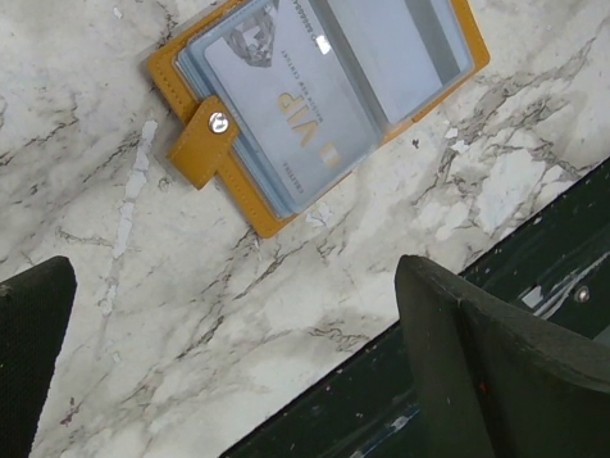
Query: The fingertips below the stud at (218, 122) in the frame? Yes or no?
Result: Yes.
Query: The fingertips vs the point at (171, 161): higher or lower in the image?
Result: In the image, the fingertips appear lower than the point at (171, 161).
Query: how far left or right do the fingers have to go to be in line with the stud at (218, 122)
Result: 1.0 cm left.
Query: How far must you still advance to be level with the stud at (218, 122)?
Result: 9.5 cm more.
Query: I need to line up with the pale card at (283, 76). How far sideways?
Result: I'd say 1.8 cm right.
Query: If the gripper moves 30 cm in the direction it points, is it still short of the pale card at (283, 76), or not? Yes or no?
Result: No.
